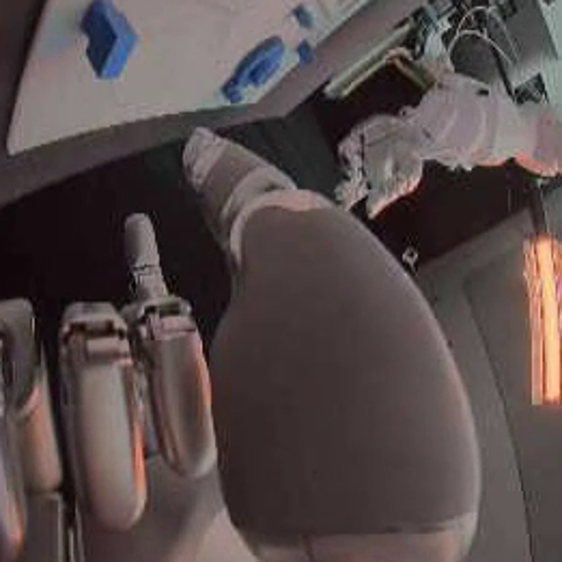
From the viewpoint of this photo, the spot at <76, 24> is 9 cm away.
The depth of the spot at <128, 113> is 19 cm.
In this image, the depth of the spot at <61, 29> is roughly 8 cm.
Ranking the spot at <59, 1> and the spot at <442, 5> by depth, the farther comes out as the spot at <442, 5>.
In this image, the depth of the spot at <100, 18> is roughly 9 cm.
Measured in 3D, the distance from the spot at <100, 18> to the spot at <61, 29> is 2 cm.
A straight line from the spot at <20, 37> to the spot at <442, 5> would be 164 cm long.
